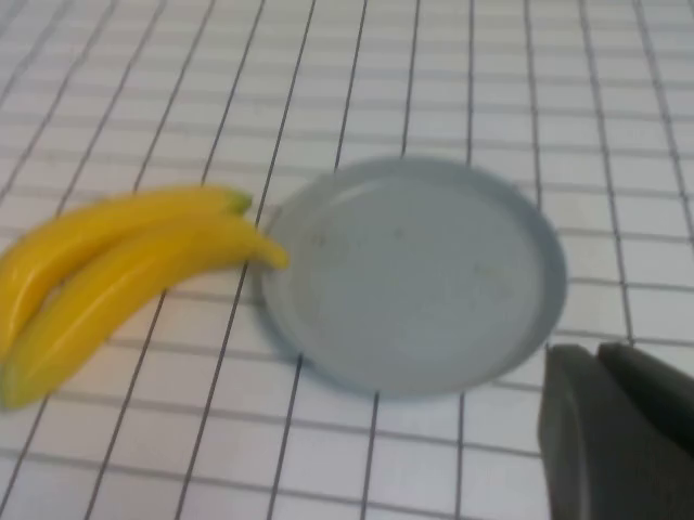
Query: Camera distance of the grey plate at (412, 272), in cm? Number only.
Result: 42.6
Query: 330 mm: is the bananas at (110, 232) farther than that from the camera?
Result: yes
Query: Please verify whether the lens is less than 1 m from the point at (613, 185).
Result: yes
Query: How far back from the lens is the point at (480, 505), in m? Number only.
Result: 0.348
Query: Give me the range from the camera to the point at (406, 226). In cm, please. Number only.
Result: 44.6
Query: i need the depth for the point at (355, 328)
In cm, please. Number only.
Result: 40.6
